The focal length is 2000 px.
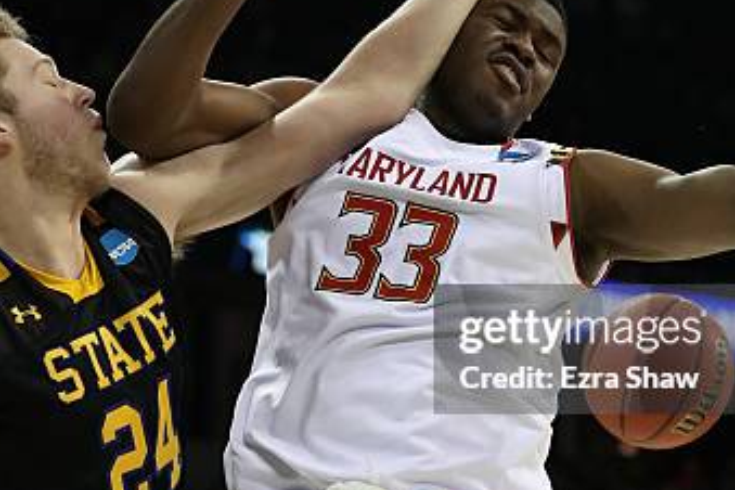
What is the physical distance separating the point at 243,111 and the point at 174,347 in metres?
0.65

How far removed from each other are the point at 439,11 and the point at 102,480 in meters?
1.29

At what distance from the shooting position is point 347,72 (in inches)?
164

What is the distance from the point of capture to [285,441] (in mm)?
4014

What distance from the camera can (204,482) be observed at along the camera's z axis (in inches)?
673

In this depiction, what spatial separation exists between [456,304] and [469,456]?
0.32 m

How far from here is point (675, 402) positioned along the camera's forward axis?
465cm

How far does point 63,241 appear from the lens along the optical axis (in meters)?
3.65

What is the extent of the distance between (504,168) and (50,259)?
1033 millimetres

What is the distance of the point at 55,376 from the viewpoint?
344cm

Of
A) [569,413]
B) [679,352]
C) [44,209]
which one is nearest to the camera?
[44,209]

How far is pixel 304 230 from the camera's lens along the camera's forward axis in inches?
164

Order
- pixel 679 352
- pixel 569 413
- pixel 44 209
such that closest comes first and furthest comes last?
pixel 44 209
pixel 679 352
pixel 569 413

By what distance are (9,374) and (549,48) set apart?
4.90 ft

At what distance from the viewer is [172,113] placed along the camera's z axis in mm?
3978

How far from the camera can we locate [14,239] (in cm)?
361

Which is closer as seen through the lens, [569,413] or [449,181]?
[449,181]

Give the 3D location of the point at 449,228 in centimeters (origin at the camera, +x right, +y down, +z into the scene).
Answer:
(17, -3, 409)

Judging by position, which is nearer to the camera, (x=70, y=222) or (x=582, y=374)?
(x=70, y=222)

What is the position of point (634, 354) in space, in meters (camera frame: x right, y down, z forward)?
(0.64, 0.26, 4.85)

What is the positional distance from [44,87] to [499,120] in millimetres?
1058

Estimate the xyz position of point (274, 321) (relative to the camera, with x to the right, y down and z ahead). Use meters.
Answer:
(-0.20, 0.16, 4.20)

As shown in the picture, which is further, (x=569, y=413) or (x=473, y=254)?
(x=569, y=413)
